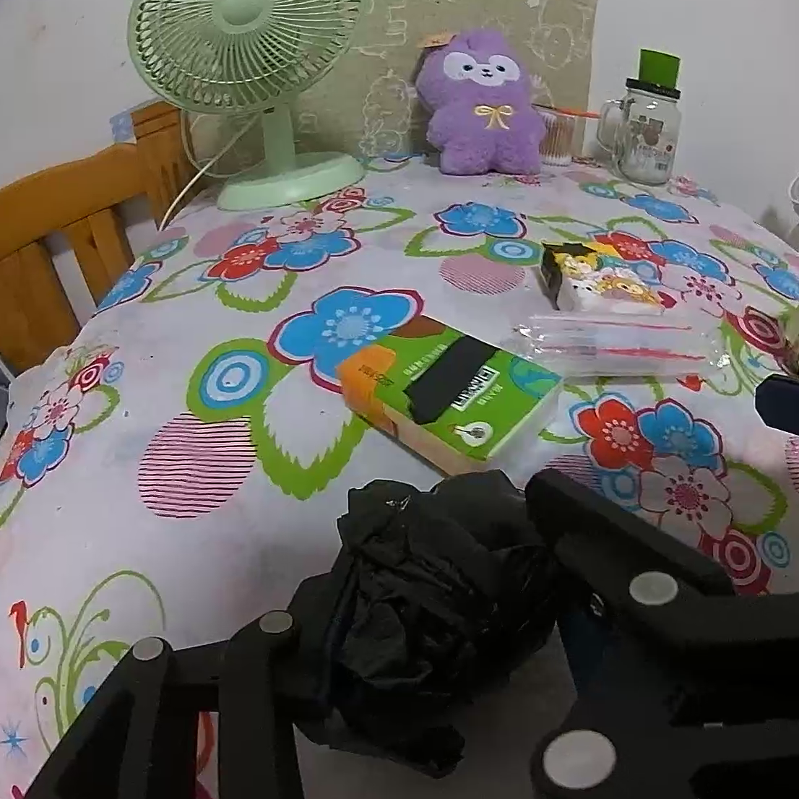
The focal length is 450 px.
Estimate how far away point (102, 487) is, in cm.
14.8
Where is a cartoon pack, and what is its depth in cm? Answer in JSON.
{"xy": [599, 278], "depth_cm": 22.3}
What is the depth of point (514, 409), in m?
0.152
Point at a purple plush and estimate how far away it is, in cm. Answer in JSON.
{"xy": [483, 108], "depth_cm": 39.7}
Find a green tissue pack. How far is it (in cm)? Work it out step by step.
Pixel: (447, 397)
Opposite edges: (355, 354), (528, 436)
Size in pixels = sqrt((528 - 355)^2 + (436 - 354)^2) = 191 px
Real size ≈ 7.2 cm
Distance from the camera = focal length * real size / size in pixels = 450 * 7.2 / 191 = 17.0 cm
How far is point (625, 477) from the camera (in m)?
0.161
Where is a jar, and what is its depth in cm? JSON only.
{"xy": [646, 130], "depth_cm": 42.4}
